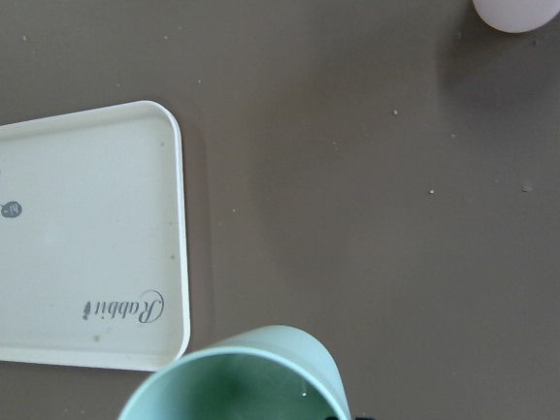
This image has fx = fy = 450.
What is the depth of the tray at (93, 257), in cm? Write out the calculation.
True span ≈ 22.5 cm
Opposite edges: (94, 110), (94, 366)
Span in pixels = 366 - 110 = 256 px
Distance from the camera = focal length * true span / span in pixels = 450 * 22.5 / 256 = 39.6 cm
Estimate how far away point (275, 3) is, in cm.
35.0
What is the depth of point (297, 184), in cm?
33.9
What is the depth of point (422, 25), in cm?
31.2
